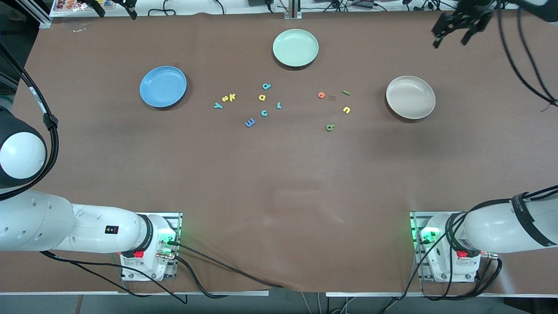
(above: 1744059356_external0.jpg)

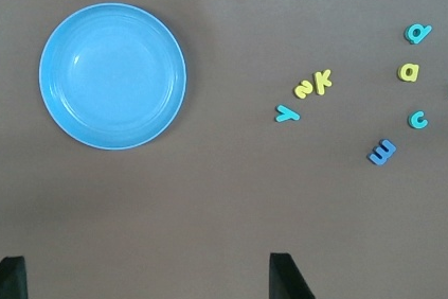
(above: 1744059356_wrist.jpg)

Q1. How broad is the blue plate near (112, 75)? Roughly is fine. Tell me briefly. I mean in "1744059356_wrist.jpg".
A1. It's about 0.20 meters across.

